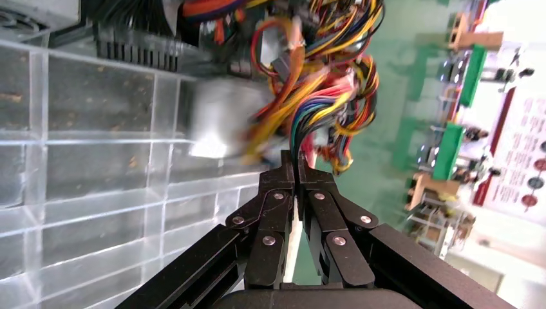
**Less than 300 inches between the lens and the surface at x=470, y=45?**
yes

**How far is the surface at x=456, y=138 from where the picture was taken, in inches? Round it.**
roughly 212 inches

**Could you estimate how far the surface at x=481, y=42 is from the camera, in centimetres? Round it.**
roughly 514 centimetres

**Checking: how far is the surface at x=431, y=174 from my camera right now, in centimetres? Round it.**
roughly 569 centimetres

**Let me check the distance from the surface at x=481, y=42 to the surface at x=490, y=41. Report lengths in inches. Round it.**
roughly 5 inches

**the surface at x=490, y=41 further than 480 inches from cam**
no

